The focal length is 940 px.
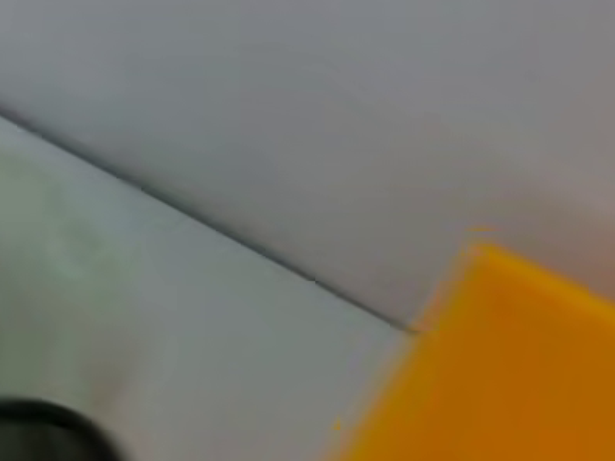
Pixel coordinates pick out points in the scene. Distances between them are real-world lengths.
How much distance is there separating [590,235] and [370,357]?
12.1cm

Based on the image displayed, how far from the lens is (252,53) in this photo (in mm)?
378

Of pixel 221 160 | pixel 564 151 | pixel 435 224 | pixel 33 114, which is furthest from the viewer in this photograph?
pixel 33 114

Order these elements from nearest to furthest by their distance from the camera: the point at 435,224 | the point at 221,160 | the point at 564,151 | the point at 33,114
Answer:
the point at 564,151, the point at 435,224, the point at 221,160, the point at 33,114

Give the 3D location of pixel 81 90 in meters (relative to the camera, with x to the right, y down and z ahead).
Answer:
(-0.108, -0.067, 0.457)

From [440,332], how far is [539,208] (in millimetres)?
72

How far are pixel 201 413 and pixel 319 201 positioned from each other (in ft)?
0.335

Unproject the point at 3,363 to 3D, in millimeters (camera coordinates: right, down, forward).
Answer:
(-125, 55, 398)

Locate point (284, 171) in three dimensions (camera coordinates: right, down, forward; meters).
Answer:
(-0.010, -0.026, 0.411)

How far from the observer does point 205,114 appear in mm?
417

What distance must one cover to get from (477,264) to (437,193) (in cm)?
7.4

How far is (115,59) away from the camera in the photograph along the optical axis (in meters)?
0.429

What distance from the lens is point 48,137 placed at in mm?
500

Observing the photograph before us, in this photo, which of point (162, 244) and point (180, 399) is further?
point (162, 244)

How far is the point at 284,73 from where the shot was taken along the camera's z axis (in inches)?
14.74

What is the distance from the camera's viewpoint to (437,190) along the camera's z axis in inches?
14.41

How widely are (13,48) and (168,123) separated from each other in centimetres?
9.4

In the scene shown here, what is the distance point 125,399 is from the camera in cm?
39.1

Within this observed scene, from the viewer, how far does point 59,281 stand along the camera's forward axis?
0.432 metres

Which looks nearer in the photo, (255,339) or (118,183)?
(255,339)

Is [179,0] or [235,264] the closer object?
[179,0]

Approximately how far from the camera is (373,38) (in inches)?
13.34

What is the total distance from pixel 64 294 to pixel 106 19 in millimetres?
123
